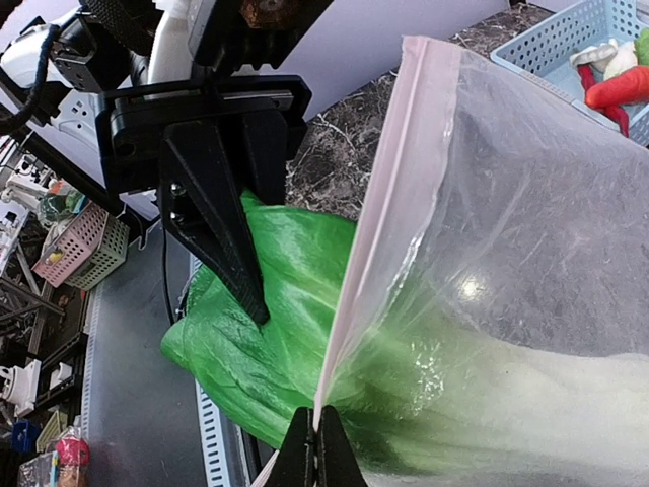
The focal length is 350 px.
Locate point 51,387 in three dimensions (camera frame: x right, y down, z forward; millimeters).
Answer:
(-705, 381, 687)

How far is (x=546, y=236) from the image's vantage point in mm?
266

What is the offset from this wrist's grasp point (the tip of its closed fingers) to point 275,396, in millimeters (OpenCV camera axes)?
(-15, 4, 27)

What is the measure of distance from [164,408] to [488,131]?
1.837ft

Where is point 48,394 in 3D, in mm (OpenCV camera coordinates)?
(-660, 370, 627)

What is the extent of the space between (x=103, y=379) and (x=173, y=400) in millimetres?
244

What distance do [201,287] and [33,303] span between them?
12.268 feet

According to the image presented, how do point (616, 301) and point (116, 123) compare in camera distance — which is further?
point (616, 301)

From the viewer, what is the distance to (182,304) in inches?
21.15

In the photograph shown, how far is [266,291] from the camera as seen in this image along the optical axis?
12.2 cm

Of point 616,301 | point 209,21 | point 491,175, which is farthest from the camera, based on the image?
point 491,175

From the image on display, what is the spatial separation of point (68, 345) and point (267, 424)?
0.82 meters

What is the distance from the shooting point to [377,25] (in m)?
0.56

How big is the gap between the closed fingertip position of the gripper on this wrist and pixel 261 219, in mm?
69

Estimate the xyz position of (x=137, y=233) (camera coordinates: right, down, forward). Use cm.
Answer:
(-42.8, -2.5, 76.3)

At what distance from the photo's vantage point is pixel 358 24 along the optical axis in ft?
1.82

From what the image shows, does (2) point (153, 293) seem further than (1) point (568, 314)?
Yes

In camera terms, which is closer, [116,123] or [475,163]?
[116,123]

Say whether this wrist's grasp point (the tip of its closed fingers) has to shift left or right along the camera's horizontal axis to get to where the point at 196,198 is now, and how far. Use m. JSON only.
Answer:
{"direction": "left", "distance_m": 0.044}

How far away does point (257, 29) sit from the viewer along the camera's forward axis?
90 millimetres

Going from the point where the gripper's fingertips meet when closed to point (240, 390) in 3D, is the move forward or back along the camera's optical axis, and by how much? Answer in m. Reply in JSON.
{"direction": "forward", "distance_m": 0.035}

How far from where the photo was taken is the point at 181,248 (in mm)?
632

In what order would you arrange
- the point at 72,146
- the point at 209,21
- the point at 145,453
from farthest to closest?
the point at 72,146
the point at 145,453
the point at 209,21

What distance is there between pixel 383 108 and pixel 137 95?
49.3 cm

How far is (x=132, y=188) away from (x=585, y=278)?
33.2cm

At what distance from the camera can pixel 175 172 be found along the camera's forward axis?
121 mm

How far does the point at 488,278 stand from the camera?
0.914 ft
